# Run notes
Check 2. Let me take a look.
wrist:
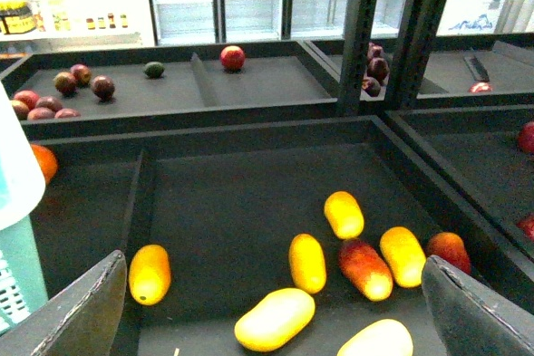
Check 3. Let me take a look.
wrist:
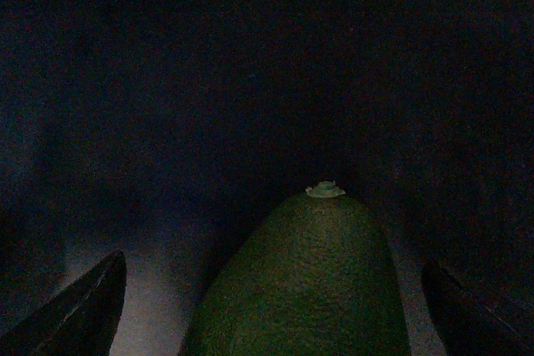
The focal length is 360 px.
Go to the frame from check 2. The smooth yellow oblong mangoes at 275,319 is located 42.9 cm from the end effector's fingertips.
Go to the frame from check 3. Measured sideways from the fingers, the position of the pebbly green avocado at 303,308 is 0.4 cm to the right.
